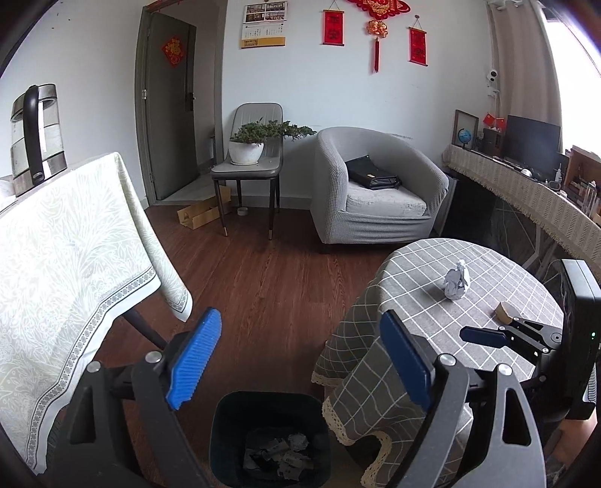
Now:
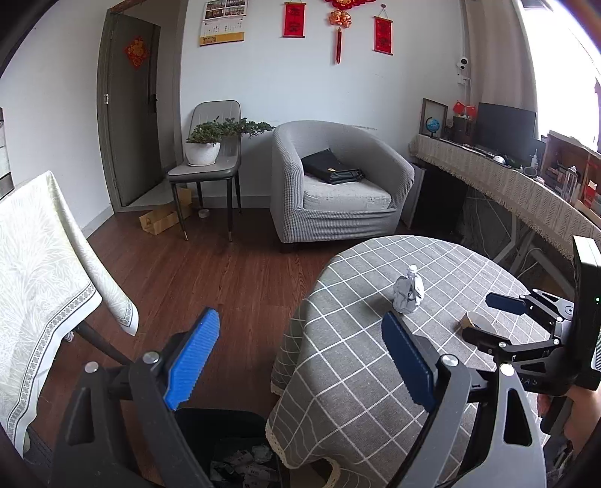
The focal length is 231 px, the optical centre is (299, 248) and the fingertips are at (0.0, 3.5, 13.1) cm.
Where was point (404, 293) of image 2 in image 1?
[455, 282]
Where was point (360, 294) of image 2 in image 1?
[418, 282]
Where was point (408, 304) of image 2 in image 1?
[458, 291]
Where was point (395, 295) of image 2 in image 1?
[447, 284]
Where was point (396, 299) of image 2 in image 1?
[447, 287]
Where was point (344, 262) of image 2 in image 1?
[402, 257]
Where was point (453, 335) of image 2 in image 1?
[490, 320]
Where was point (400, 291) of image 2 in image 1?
[452, 279]
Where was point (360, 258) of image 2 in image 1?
[414, 255]
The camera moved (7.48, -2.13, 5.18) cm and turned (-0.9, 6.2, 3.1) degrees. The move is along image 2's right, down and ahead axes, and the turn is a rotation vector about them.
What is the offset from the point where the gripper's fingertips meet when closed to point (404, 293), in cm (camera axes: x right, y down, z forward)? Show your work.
Same point in image 1: (455, 282)
Lens distortion: large, but it has little effect on this depth
Corrected for the turn = (455, 282) rotated by (0.9, -6.2, -3.1) degrees = (422, 269)
Shift in y = 269 − 293 = -24 px
Pixels from centre = 269 − 248 = 21 px
Depth = (focal length × move down − pixels from centre × move ahead) ÷ shift = (231 × (-2.13) − 21 × 5.18) ÷ (-24) = (-492.03 − 108.78) ÷ (-24) = -600.81 ÷ (-24) = 25.0 cm
Right of the camera ≈ 12.5 cm
Down from the camera ≈ 5.3 cm
Offset = (right, down, depth) − fingertips = (12.5, 5.3, 25.0) − (0.0, 3.5, 13.1) = (12.5, 1.8, 11.9) cm
Between the fingers? no
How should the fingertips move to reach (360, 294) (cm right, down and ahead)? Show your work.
Same point in image 1: (418, 282)
Lens distortion: too large to triangulate
Depth ≈ 30.3 cm
Right of the camera ≈ 8.3 cm
Down from the camera ≈ 6.2 cm
Offset = (right, down, depth) − fingertips = (8.3, 6.2, 30.3) − (0.0, 3.5, 13.1) = (8.3, 2.7, 17.2) cm
Between the fingers? no
